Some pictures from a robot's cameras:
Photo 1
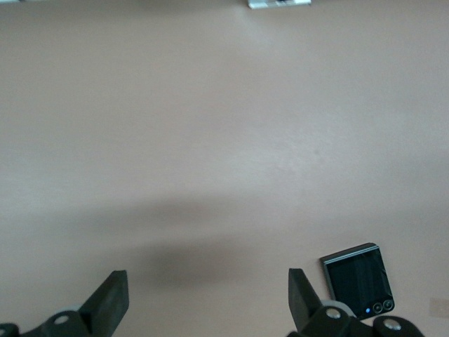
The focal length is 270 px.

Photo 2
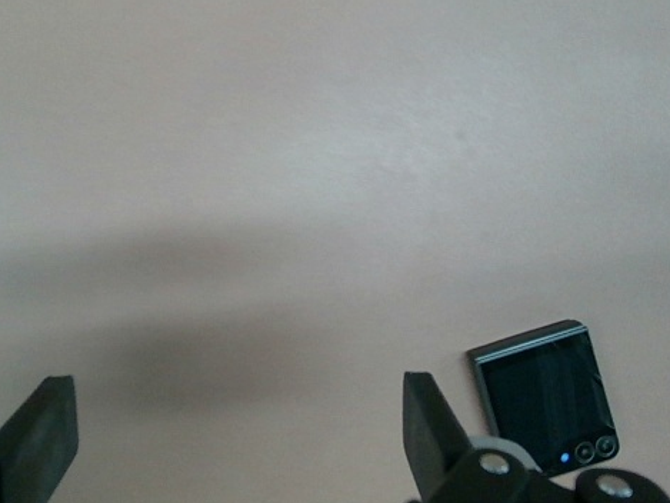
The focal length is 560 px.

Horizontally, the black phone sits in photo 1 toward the right.
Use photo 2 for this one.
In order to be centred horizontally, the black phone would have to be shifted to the left.
